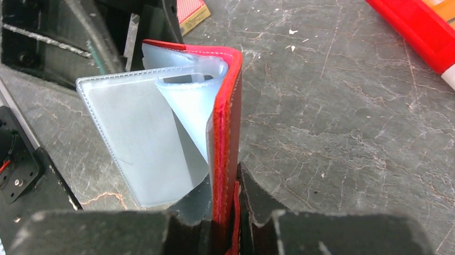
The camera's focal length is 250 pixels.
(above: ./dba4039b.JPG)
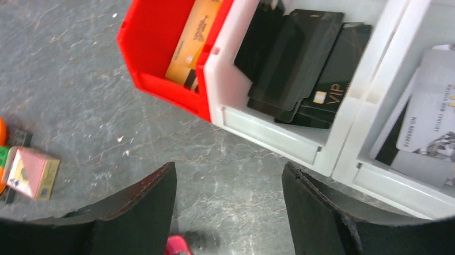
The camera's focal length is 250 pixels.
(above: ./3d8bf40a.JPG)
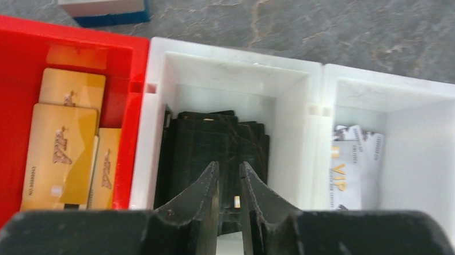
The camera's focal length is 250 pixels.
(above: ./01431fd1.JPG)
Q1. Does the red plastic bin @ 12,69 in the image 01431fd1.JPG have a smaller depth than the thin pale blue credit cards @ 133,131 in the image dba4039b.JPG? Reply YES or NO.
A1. NO

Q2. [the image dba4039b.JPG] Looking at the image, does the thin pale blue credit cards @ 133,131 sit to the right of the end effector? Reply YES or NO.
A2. NO

